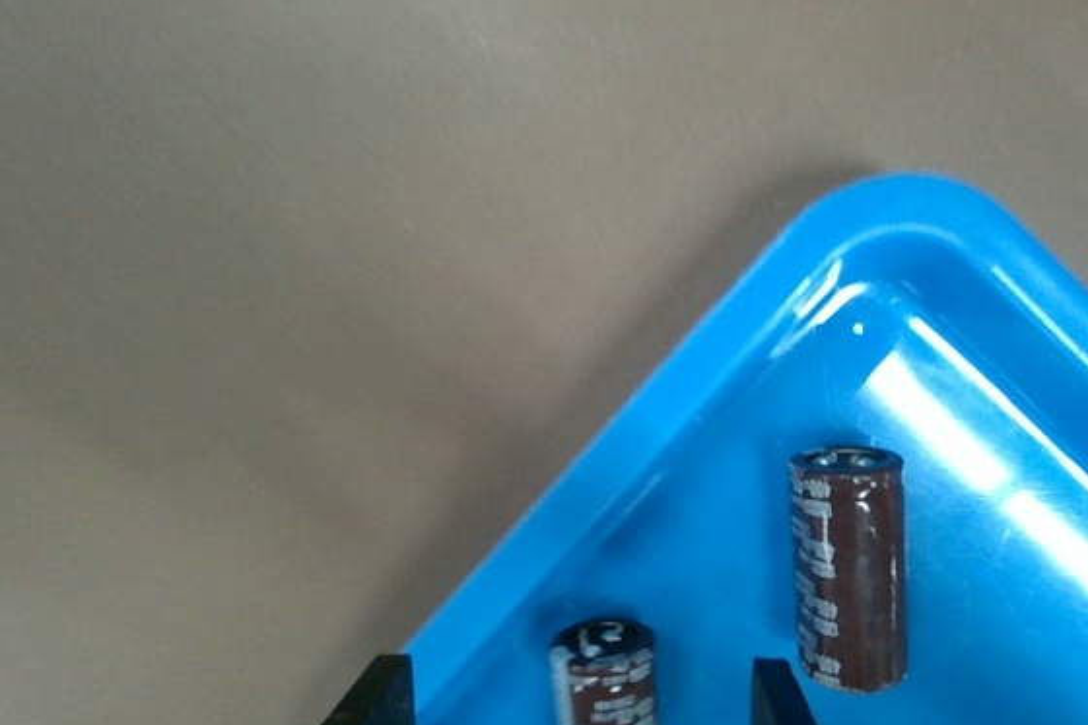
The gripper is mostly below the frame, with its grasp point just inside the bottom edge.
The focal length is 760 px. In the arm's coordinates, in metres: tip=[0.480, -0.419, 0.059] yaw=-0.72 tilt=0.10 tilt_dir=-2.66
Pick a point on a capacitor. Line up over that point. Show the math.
Capacitor: at (609, 712)
Going straight down, the gripper lands at: (596, 621)
Error right in the picture: about 0.004 m
Error up in the picture: about -0.019 m
Picture right, in the arm's axes = (cos(yaw), sin(yaw)) = (cos(-0.72), sin(-0.72)) = (0.752, -0.659)
Picture up, in the arm's axes = (-sin(yaw), cos(yaw)) = (0.659, 0.752)
Move = error right * picture right + error up * picture up = 0.004 * (0.752, -0.659) + (-0.019) * (0.659, 0.752) = (-0.010, -0.017) m
New position = tip + move = (0.480, -0.419) + (-0.010, -0.017) = (0.470, -0.436) m
Distance to move = sqrt((-0.010)^2 + (-0.017)^2) = 0.01972 m
Lined up to begin with (within 0.02 m)? 0.01972 < 0.02, so yes
